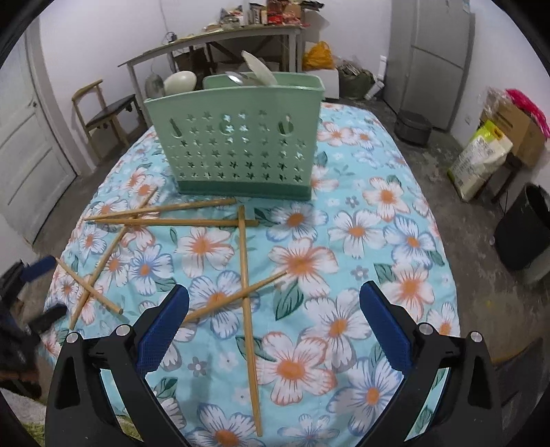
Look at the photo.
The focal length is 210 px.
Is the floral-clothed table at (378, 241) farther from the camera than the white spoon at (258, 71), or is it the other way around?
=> the floral-clothed table
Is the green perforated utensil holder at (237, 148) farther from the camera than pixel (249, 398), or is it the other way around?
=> the green perforated utensil holder at (237, 148)
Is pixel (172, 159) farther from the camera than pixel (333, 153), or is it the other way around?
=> pixel (333, 153)
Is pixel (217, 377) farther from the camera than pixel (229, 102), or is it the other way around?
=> pixel (229, 102)
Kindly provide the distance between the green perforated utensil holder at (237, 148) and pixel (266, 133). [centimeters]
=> 3.8 cm
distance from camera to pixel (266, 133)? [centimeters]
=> 19.7 cm
